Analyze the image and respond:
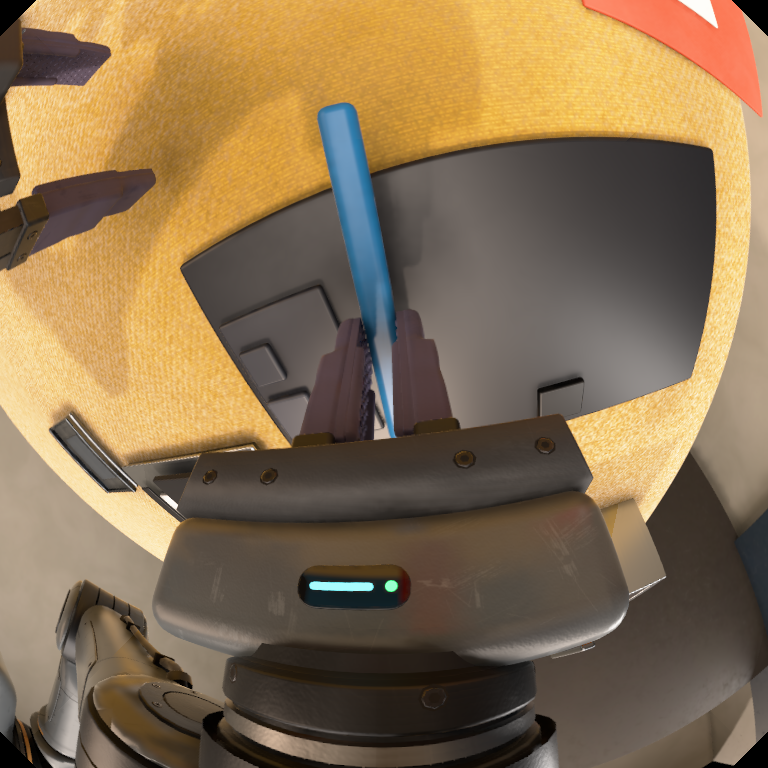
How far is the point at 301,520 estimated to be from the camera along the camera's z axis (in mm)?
57

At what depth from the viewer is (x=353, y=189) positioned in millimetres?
105

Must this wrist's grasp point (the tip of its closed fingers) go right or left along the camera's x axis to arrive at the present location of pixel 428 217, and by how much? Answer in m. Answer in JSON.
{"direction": "right", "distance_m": 0.024}

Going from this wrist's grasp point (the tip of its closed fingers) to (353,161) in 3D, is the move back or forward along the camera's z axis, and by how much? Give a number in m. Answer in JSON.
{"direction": "back", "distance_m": 0.054}

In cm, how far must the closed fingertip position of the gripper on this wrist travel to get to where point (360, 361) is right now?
3.9

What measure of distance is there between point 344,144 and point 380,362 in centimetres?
10.1

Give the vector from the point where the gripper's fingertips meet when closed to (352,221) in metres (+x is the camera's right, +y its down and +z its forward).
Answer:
(-0.012, -0.043, -0.039)

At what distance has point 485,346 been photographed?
198 millimetres

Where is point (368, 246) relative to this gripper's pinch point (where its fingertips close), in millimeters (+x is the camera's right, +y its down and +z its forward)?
(-6, -34, -33)

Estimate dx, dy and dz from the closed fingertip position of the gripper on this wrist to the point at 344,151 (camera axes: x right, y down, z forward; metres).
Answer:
(-0.015, -0.066, -0.057)

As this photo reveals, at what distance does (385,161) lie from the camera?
0.139m

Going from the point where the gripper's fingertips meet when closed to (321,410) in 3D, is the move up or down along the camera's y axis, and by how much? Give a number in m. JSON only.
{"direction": "down", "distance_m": 0.030}

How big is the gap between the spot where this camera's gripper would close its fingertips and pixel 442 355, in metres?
0.064

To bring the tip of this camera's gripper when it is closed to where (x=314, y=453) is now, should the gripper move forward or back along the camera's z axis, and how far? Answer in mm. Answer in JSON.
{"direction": "back", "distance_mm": 83}

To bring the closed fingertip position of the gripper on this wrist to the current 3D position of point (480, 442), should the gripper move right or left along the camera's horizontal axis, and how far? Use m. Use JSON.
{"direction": "right", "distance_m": 0.021}

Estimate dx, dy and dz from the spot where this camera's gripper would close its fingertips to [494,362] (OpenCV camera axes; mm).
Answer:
(76, 7, 53)

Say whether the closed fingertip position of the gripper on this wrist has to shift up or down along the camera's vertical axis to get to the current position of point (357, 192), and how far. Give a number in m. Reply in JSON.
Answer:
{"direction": "up", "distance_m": 0.052}

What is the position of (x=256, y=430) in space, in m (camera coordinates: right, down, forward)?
(-0.115, 0.042, 0.263)
